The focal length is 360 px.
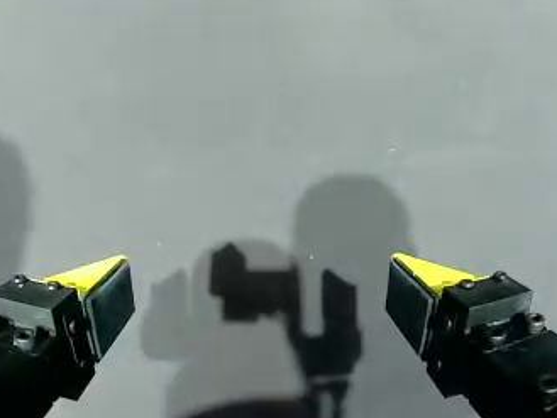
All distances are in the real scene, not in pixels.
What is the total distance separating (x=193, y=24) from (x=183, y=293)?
20.2cm

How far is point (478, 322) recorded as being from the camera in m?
0.071

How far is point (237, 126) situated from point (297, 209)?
6.9 centimetres

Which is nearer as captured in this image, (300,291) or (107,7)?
(300,291)

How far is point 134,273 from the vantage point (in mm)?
224

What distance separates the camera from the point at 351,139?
9.24 inches

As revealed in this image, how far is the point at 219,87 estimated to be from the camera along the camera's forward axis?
242 mm

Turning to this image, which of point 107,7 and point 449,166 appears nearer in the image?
point 449,166

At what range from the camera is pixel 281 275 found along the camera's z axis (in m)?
0.224

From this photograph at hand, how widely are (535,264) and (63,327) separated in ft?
0.930

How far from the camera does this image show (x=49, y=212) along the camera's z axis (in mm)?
232

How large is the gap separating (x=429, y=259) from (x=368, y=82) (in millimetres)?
131

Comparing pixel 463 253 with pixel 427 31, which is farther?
pixel 427 31

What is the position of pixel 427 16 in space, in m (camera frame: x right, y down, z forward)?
(0.127, -0.152, 0.246)

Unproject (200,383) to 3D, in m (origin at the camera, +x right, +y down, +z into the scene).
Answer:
(-0.049, 0.118, 0.215)

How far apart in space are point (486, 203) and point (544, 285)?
0.283 ft

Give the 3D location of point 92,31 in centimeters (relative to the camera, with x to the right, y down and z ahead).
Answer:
(-16.2, -14.7, 25.1)

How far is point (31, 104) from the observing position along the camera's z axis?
24.4 cm

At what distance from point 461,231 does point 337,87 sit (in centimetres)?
13.4

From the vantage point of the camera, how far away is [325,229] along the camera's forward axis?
228 mm

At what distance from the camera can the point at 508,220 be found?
224mm
